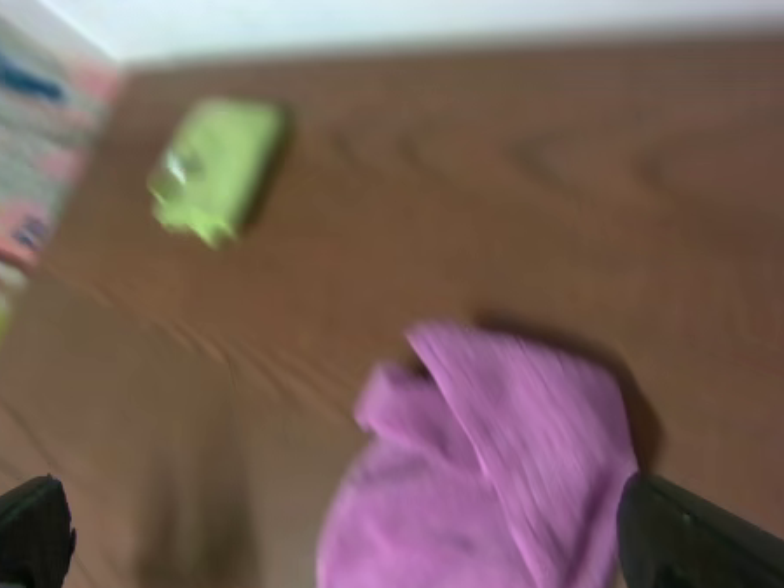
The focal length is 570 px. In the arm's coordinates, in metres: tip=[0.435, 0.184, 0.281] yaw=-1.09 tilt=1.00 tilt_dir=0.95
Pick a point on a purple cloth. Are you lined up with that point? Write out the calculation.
Purple cloth: at (470, 533)
Spot straight below the gripper: (636, 551)
Error right in the image: about -0.095 m
Error up in the image: about 0.012 m
Image right, in the arm's axes = (cos(yaw), sin(yaw)) = (cos(-1.09), sin(-1.09)) = (0.462, -0.887)
Image up, in the arm's axes = (-sin(yaw), cos(yaw)) = (0.887, 0.462)
Move = error right * image right + error up * image up = -0.095 * (0.462, -0.887) + 0.012 * (0.887, 0.462) = (-0.033, 0.090) m
Goal = tip + move = (0.435, 0.184) + (-0.033, 0.090) = (0.402, 0.274) m
Length of the move = sqrt((-0.033)^2 + 0.090^2) = 0.096 m
Lined up (within 0.02 m)? 0.096 >= 0.02, so no
